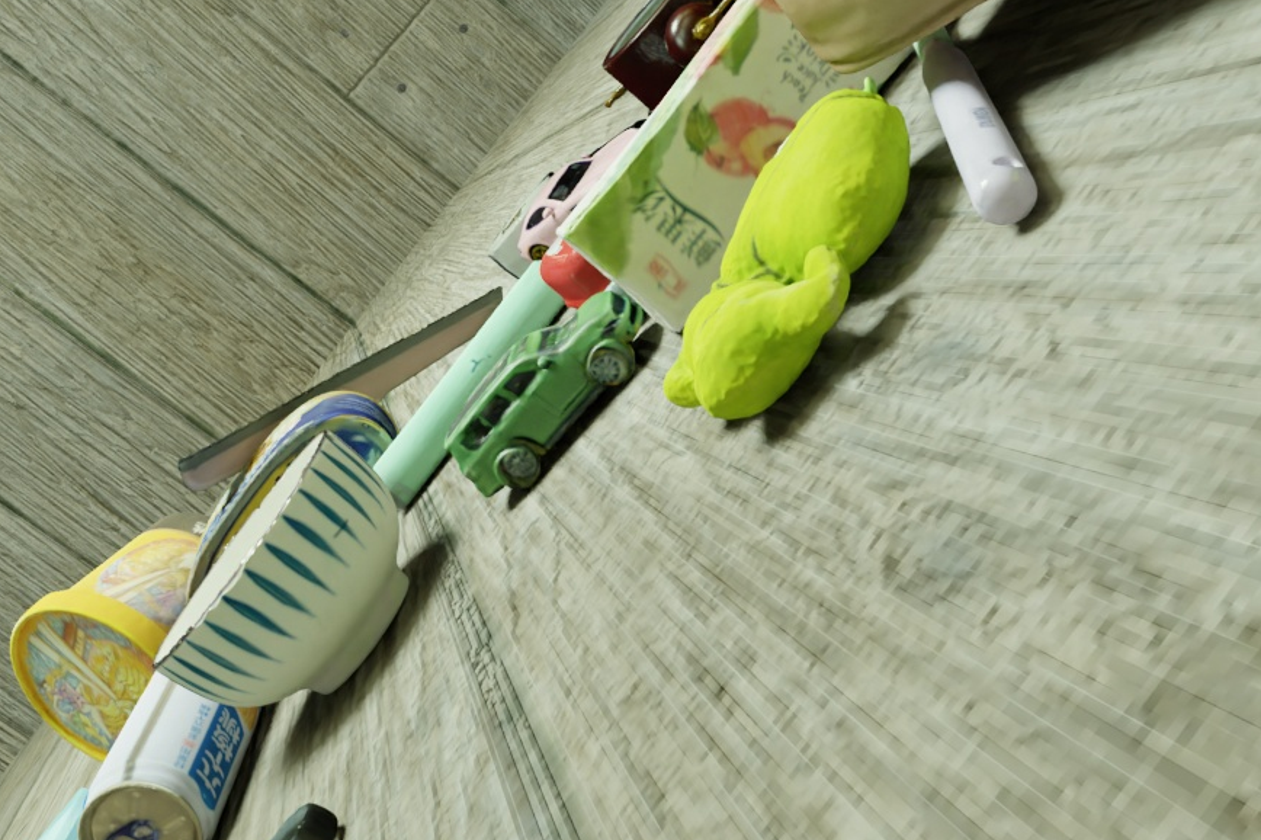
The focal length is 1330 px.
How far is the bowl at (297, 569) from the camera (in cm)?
54.4
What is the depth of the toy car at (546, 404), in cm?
48.7
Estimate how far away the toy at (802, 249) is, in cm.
34.1
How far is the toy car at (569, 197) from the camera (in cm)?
76.7
